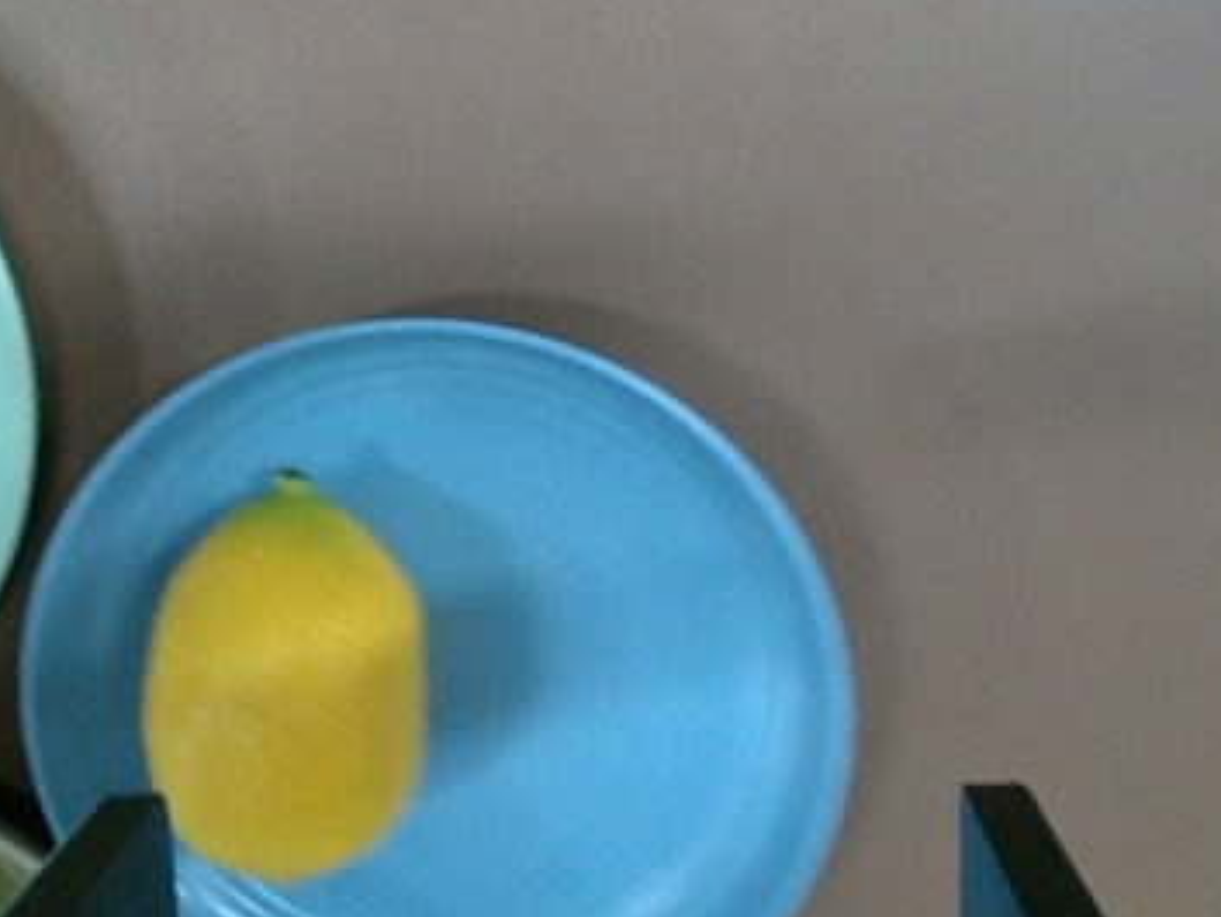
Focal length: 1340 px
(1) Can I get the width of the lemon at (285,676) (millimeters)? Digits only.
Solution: 60
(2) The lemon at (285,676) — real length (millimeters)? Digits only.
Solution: 88
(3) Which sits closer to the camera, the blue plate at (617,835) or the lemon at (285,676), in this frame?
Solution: lemon
